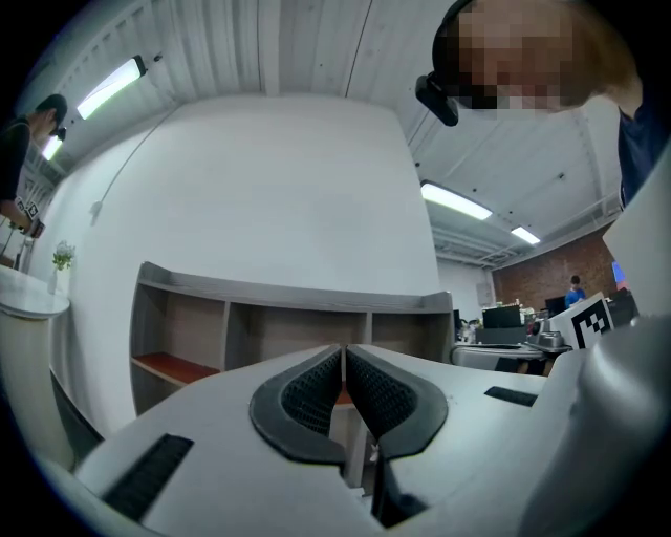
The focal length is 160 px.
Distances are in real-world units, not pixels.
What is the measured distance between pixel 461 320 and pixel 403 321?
2690mm

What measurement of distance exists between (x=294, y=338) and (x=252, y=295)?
6.58 inches

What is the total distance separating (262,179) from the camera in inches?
20.83

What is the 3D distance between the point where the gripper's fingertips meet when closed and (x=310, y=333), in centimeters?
35.0

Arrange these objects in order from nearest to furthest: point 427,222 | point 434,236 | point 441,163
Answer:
1. point 427,222
2. point 441,163
3. point 434,236

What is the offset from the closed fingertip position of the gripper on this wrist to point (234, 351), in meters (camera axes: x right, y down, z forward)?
(-0.244, 0.137, 0.187)

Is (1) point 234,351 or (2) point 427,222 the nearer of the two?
(1) point 234,351

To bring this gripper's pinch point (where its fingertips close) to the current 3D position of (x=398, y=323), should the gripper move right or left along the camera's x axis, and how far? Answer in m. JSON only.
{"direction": "right", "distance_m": 0.184}

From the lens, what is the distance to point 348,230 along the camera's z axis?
0.529 m

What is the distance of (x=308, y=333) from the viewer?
0.423 metres

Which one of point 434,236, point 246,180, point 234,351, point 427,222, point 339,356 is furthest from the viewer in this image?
point 434,236

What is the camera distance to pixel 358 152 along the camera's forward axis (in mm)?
666

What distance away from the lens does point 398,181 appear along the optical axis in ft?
2.153

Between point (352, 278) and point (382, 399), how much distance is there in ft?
1.366

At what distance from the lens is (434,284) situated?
536 mm

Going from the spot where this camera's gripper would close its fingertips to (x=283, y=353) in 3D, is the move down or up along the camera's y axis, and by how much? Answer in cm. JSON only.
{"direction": "down", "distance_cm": 18.5}

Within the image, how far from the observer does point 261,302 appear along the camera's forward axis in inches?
11.97

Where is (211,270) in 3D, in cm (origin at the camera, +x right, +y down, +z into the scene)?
(-38.6, 0.6, 40.7)

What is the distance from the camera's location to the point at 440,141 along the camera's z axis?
1155 millimetres

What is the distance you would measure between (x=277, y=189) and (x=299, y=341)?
0.522 metres

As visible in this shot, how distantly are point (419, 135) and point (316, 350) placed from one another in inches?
74.20

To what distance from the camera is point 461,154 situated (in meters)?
1.224

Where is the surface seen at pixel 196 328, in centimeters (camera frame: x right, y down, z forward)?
(-41.8, 18.0, 35.8)

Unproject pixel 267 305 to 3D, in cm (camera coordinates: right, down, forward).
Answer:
(-14.4, 7.7, 30.5)

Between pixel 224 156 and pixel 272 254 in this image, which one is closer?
pixel 272 254

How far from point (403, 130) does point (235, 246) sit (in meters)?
1.697

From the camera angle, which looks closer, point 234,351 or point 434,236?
point 234,351
